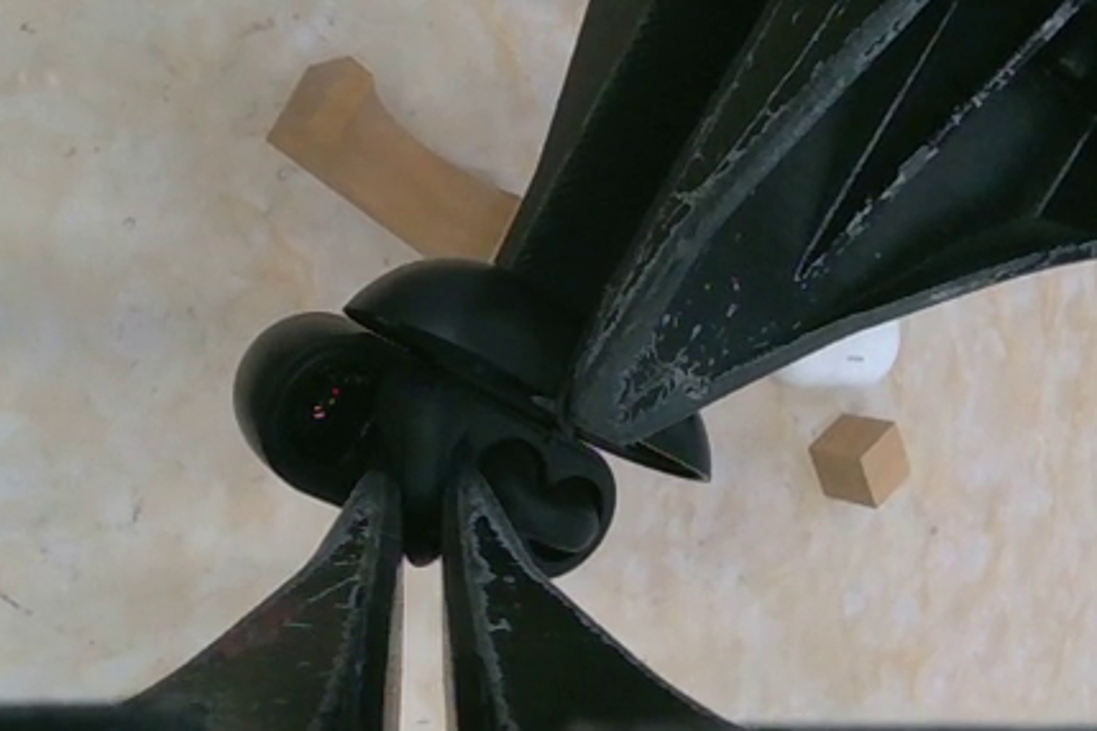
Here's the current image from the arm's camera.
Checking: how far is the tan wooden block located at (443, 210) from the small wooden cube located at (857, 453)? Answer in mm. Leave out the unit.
208
